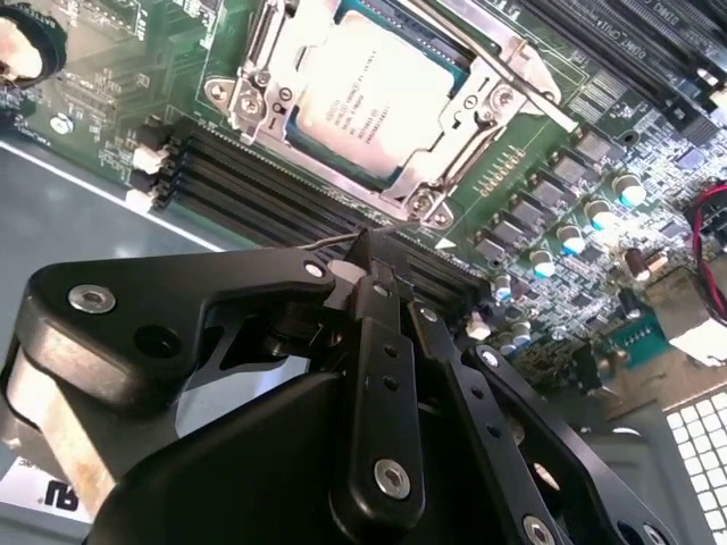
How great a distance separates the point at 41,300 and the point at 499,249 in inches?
5.80

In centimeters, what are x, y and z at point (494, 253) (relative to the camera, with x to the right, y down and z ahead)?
(5.2, -0.7, 17.5)

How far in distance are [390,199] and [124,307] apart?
0.110m

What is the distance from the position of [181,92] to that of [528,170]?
12.5cm

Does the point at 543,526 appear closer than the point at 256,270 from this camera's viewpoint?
Yes

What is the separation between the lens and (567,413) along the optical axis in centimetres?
22.2

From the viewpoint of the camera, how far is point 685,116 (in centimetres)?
12.5

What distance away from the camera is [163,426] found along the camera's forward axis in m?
0.066

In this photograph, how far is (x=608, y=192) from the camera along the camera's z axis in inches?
6.21

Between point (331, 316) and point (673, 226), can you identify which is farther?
point (673, 226)

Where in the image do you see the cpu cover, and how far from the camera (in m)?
(460,143), 0.147 m

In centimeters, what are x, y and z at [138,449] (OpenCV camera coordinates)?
(-3.1, 2.5, 6.2)

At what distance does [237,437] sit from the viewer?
0.065 meters

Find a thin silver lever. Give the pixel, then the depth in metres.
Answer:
[501,66], 0.132 metres

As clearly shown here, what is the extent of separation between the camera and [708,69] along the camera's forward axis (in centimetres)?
12.4

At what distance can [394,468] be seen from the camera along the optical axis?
64mm

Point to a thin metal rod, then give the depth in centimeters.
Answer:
(318, 243), 18.8 centimeters

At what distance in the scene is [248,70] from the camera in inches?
5.63

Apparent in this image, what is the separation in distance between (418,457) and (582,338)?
0.555ft

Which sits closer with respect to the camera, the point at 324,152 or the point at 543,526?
the point at 543,526
